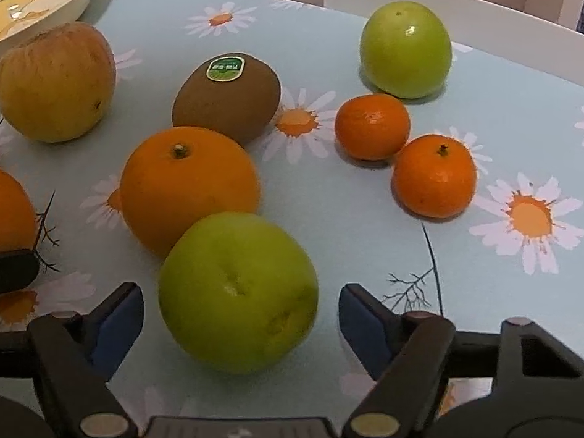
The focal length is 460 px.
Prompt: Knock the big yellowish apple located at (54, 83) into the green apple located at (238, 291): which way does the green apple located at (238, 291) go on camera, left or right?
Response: Right.

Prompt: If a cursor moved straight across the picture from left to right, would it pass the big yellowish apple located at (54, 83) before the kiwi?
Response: Yes.

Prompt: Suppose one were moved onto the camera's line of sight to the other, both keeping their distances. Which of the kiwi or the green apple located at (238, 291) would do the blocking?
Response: The green apple.

